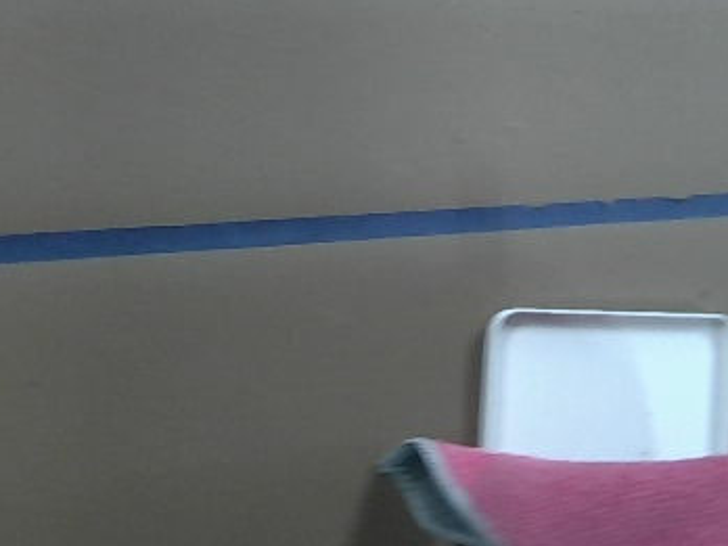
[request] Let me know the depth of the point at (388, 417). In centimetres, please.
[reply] Roughly 37.3 centimetres from the viewpoint.
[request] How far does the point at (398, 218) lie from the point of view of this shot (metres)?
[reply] That's 0.372 metres.
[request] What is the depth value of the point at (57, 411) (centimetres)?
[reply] 35.0 centimetres.
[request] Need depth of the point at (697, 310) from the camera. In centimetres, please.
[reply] It's 39.7 centimetres away.
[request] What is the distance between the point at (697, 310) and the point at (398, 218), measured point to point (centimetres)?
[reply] I get 13.3 centimetres.
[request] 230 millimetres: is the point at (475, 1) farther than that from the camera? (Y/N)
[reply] Y.
